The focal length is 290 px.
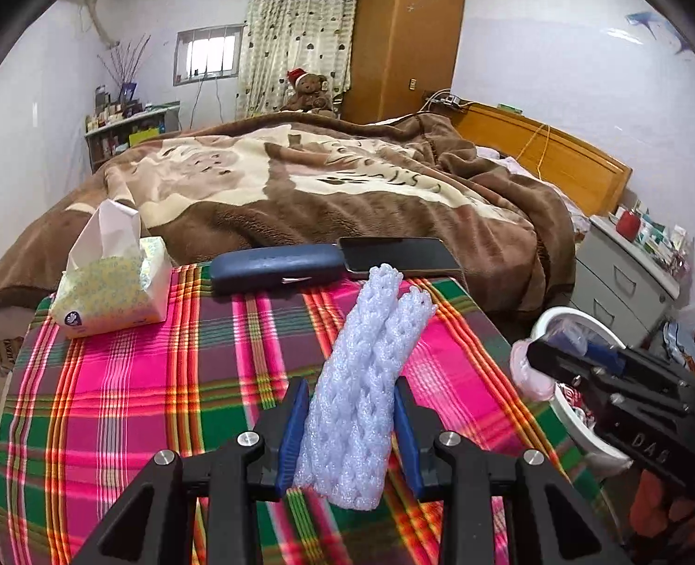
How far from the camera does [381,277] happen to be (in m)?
0.135

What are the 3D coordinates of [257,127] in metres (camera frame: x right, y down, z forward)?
(-0.442, -0.776, 1.230)

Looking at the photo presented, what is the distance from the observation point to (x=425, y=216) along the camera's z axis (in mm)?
606

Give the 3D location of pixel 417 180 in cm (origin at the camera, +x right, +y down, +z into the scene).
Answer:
(18.9, -28.2, 74.1)

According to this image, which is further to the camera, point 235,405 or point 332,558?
point 235,405

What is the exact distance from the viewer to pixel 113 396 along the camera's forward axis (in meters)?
0.169

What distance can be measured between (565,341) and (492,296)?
0.598m

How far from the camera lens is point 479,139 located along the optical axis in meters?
1.427

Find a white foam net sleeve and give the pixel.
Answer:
[368,371]

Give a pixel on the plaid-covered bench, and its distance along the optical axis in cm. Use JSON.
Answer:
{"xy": [144, 403], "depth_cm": 17.3}

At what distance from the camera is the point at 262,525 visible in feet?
0.405

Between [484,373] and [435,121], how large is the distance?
153.7 cm

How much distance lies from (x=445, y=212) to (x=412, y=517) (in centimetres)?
62.5

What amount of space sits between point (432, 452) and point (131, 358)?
263mm

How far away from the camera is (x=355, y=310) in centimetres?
12.2

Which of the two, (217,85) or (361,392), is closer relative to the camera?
(361,392)

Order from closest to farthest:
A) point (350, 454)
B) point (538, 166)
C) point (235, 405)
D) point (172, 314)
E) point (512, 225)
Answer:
point (350, 454)
point (235, 405)
point (172, 314)
point (512, 225)
point (538, 166)

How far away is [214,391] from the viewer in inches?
7.70

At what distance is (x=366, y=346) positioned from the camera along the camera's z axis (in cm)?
10.7
